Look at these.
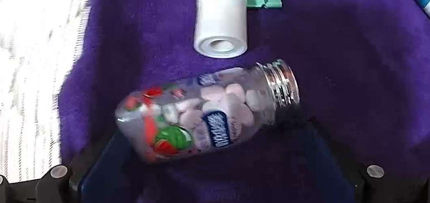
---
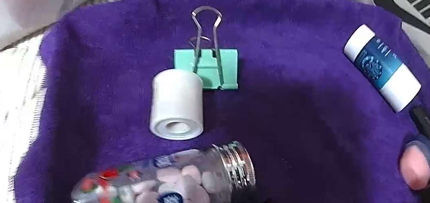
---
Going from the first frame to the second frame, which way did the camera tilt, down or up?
up

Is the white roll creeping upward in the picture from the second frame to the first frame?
yes

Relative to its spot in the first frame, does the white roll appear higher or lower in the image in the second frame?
lower

